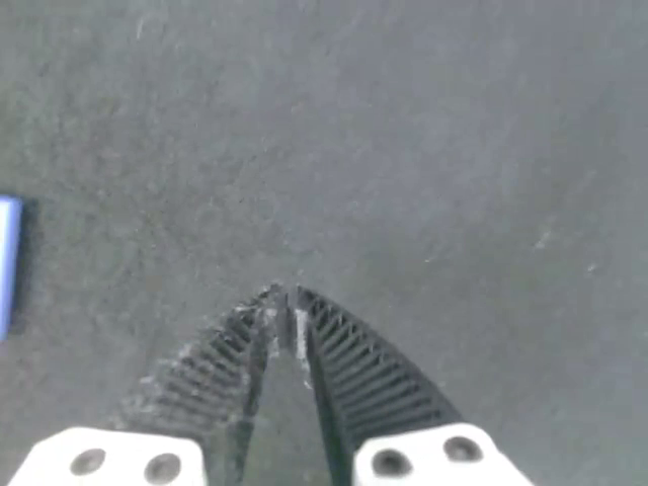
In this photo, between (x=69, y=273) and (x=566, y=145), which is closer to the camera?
(x=69, y=273)

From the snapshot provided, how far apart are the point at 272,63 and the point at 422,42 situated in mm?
53

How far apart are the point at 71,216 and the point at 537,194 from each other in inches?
6.64

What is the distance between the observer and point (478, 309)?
18.7 cm

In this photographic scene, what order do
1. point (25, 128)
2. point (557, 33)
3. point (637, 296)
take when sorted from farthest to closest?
point (637, 296) → point (557, 33) → point (25, 128)

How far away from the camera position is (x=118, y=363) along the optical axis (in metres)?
0.16

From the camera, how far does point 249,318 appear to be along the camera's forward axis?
0.364ft

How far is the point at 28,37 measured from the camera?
138mm

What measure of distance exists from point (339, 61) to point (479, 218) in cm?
7.9

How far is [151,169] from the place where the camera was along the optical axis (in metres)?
0.15

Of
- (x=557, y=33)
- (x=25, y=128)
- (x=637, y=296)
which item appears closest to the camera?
(x=25, y=128)

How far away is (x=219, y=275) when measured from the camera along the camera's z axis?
16.3 cm

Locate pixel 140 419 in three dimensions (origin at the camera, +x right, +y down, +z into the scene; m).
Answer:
(-0.031, 0.032, 0.082)

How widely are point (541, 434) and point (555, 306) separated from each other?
0.201 feet

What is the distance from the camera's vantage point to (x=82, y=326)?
0.16 m

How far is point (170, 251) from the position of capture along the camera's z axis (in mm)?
158

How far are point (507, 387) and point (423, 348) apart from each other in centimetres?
4.4

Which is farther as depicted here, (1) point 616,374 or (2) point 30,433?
(1) point 616,374

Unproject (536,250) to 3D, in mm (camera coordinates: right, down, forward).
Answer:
(88, 6, 186)

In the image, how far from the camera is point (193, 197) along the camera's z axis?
156mm

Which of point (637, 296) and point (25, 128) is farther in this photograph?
point (637, 296)

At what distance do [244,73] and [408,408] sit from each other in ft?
0.38

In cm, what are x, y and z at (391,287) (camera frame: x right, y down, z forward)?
(2.8, 2.0, 17.8)
